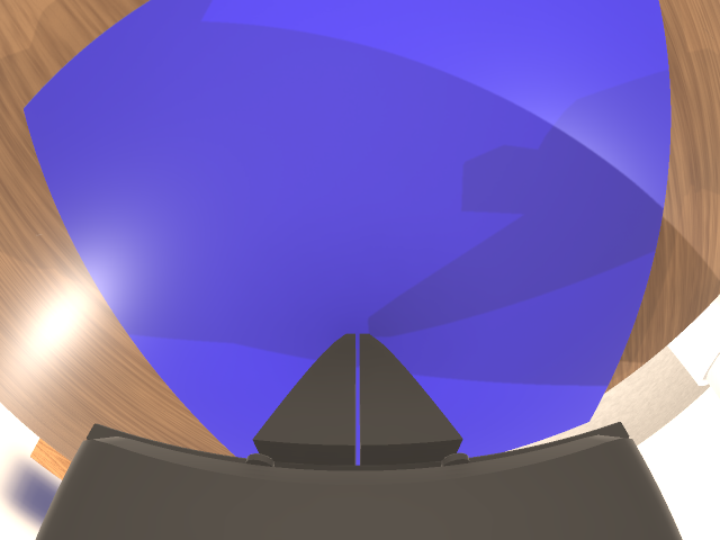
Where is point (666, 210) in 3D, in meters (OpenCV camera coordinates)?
(0.146, -0.028, 0.100)

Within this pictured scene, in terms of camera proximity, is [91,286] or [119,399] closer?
[91,286]

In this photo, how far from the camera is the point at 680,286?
12.3 cm

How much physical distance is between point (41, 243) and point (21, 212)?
0.82 inches

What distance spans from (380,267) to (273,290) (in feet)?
0.106

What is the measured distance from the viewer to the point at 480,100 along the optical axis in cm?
6.6

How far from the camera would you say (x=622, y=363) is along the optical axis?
0.154 meters

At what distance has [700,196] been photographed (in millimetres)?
94

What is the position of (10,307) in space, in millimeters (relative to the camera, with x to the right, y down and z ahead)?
(-248, 27, 126)

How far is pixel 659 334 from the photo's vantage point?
14.3cm

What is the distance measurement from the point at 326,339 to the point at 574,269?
87 millimetres

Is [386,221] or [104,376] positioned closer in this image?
[386,221]

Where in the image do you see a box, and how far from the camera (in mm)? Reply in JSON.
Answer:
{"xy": [369, 197], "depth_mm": 79}

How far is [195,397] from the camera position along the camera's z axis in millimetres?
122

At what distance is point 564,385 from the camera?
0.405ft

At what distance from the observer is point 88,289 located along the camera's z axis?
0.387ft

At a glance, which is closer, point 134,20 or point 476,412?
point 134,20

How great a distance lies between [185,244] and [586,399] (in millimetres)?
199
